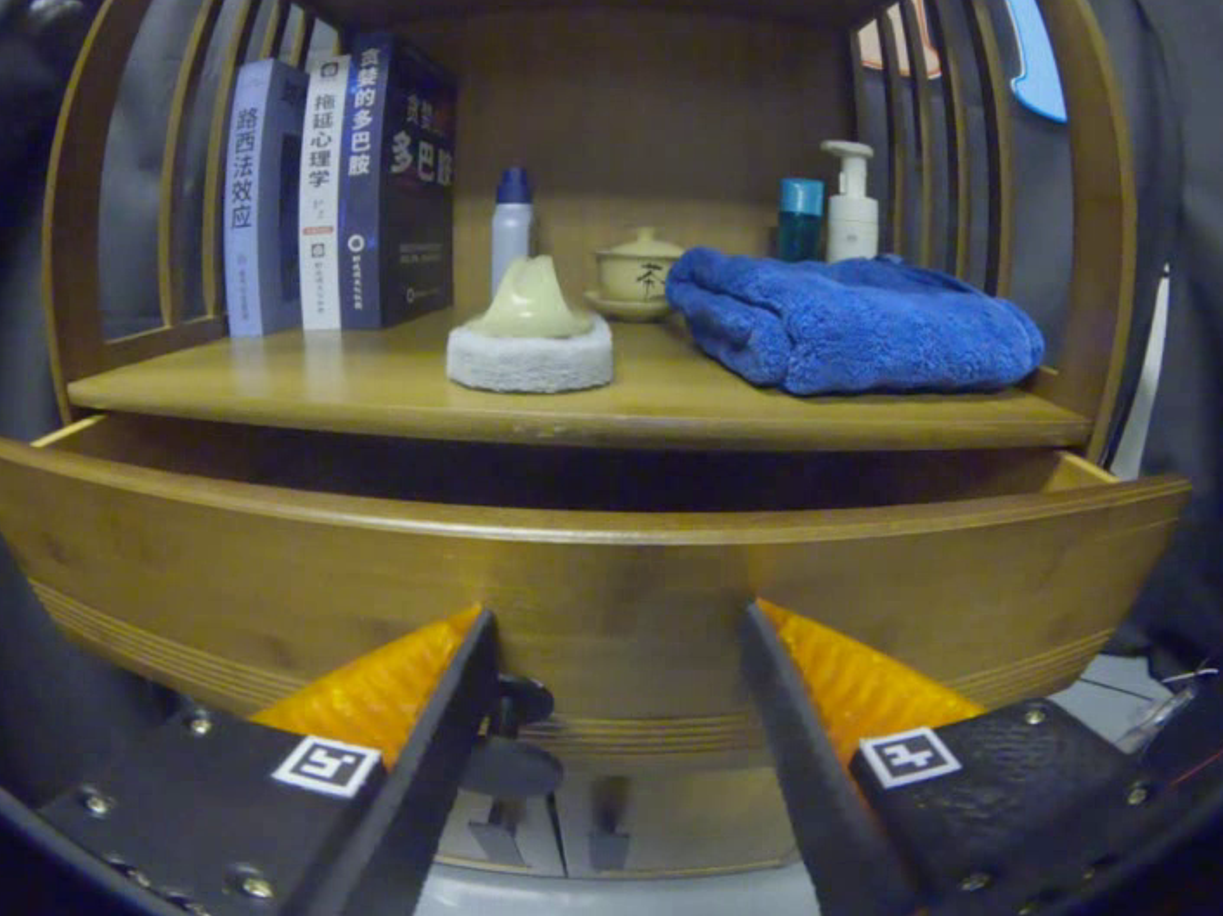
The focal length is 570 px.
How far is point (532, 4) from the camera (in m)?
0.41
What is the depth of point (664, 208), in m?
0.49
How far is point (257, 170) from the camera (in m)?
0.30
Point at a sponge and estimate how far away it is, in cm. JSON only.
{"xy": [506, 364], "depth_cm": 21.4}
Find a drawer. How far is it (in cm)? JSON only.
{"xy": [236, 549], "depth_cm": 12.7}
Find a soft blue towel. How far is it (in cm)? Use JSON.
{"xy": [867, 324], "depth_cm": 21.3}
